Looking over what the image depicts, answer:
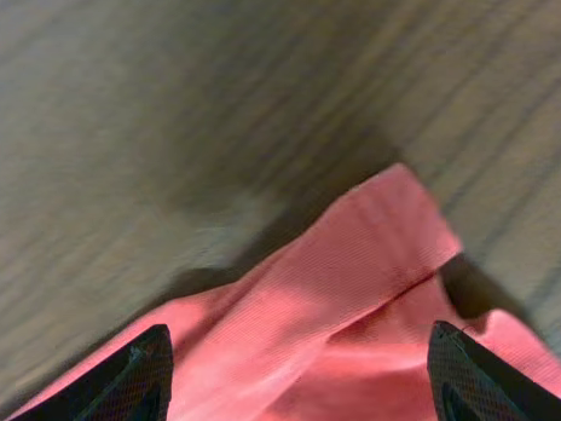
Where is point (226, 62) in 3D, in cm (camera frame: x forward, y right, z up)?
(14.3, -1.9, 5.4)

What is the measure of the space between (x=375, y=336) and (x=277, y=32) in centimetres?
11.1

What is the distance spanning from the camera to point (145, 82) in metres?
0.149

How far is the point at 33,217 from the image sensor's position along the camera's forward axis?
161 mm

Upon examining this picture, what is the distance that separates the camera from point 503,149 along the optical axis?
0.129 metres

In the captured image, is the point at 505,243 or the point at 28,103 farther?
the point at 28,103

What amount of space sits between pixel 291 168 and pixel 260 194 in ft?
0.049

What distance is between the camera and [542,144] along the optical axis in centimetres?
12.7

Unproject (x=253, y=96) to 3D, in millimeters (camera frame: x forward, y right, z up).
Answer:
(143, -10, 41)

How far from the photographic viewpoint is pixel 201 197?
0.488 feet

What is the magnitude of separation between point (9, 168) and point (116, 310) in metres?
0.072

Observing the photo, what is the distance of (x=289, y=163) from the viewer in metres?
0.142

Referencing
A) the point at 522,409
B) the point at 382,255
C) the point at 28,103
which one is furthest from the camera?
the point at 28,103

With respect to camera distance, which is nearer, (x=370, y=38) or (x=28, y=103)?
(x=370, y=38)

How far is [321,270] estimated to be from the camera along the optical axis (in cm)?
12.8

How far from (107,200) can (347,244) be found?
3.73 inches

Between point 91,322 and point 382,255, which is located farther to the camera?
point 91,322

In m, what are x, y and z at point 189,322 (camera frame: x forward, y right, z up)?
(0.147, -0.034, -0.042)

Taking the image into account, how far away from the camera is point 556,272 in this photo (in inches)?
5.09

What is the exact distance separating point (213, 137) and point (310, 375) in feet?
0.306

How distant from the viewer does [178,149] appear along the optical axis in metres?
0.149

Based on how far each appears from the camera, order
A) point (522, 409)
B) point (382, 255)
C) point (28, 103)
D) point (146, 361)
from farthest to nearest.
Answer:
1. point (28, 103)
2. point (382, 255)
3. point (146, 361)
4. point (522, 409)
